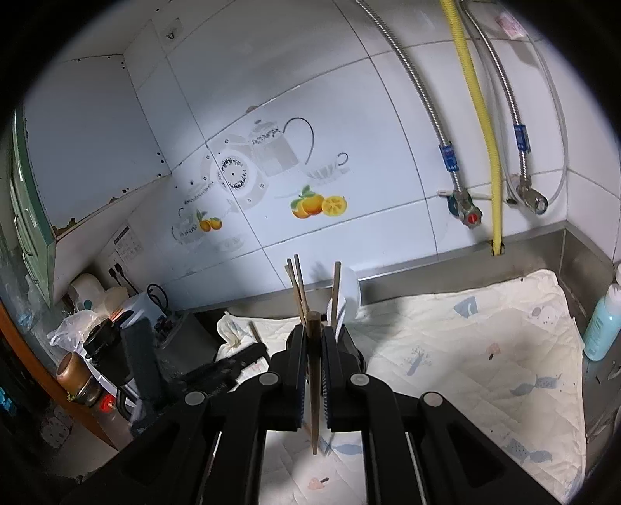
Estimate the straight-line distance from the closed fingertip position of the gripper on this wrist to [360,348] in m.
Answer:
0.349

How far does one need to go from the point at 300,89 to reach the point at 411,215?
281mm

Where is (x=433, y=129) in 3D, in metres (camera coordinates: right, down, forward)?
(0.188, -0.213, 0.287)

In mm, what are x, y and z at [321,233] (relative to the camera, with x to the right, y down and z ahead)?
(17, -65, 440)

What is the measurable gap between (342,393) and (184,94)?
0.535 m

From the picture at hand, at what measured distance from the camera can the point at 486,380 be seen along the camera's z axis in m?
0.260

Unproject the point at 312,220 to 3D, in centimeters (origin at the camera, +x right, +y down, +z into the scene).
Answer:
(0.1, -8.8, 42.9)

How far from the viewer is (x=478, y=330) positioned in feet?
1.098

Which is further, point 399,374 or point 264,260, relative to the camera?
point 264,260

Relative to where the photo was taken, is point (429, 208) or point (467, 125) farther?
point (429, 208)

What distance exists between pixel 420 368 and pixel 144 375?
38.7cm

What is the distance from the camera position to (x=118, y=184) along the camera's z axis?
311mm

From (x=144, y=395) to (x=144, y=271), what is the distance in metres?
0.676

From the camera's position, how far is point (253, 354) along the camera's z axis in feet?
0.844

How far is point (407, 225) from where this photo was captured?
0.388 metres

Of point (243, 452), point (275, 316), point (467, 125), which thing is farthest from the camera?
point (275, 316)

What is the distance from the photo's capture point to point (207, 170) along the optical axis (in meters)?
0.416

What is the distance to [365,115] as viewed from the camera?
0.998ft

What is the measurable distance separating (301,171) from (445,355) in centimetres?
39.7

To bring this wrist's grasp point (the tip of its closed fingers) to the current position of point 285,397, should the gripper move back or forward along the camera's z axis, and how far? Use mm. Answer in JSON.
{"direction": "back", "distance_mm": 56}

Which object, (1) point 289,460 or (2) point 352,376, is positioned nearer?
(2) point 352,376

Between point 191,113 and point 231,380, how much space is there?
465 mm

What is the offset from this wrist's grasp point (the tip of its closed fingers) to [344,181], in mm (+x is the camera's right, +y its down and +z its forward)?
(53, -180, 245)

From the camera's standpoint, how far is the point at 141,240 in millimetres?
582

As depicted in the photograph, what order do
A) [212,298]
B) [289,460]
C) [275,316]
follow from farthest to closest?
[212,298], [275,316], [289,460]

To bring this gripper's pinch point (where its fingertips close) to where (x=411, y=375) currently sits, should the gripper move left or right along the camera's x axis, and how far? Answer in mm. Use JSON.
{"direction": "right", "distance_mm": 164}

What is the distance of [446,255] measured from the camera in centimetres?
38.4
